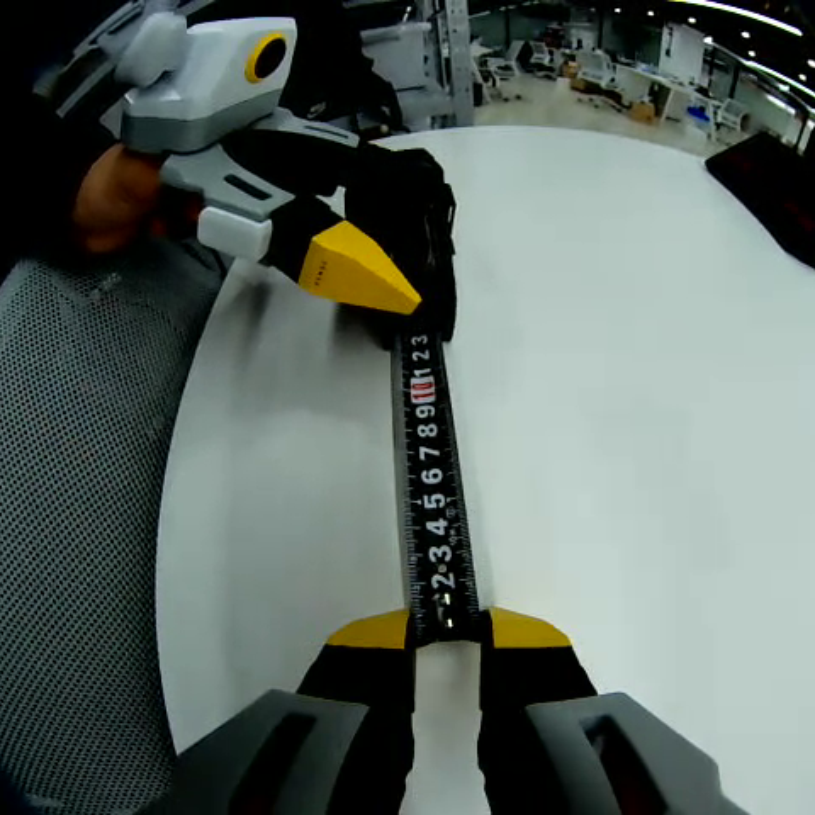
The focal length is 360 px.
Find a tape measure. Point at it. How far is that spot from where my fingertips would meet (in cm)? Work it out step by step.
Where the fingertips would meet: at (459, 596), depth ≈ 12.5 cm
Tape measure: at (442, 593), depth ≈ 10.8 cm
Forward = object depth − fingertip depth = 10.8 − 12.5 = -1.7 cm
Right of the fingertips ≈ -0.6 cm
Down from the fingertips ≈ -1.0 cm
Total distance = √(forward² + right² + down²) = √((-1.7)² + (-0.6)² + (-1.0)²) = 2.1 cm
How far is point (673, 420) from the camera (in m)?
0.154
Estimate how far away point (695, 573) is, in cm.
12.3
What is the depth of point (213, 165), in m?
0.103
